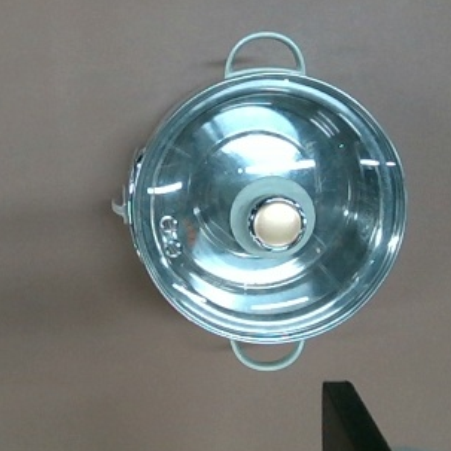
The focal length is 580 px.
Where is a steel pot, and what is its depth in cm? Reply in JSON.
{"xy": [262, 207], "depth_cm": 45.9}
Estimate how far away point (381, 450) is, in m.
0.114
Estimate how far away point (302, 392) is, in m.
0.667
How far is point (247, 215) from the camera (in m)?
0.468
